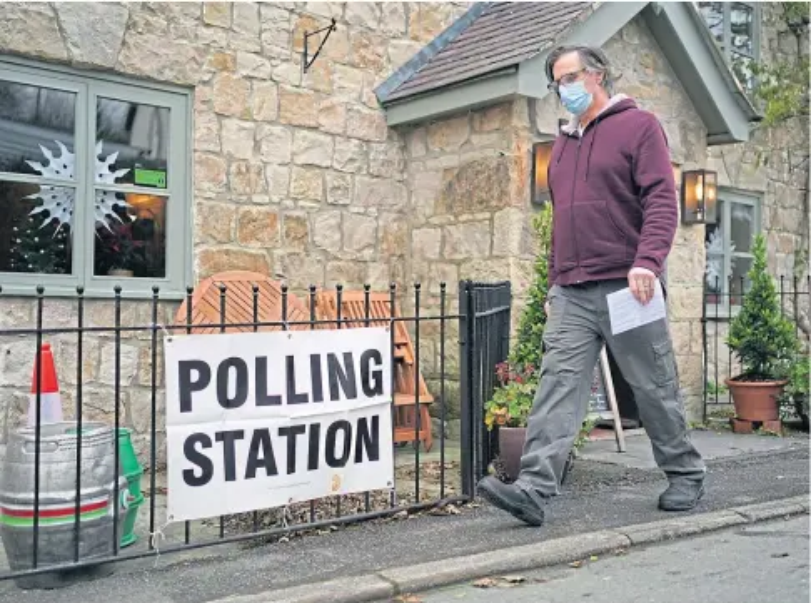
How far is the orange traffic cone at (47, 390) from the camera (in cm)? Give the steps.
Endpoints: (45, 342), (45, 423)
Actual span ~ 35.5 cm
Apparent span = 423 - 342 = 81 px
Focal length ~ 930 px
Distance from the camera = focal length * actual span / apparent span = 930 * 35.5 / 81 = 407.6 cm
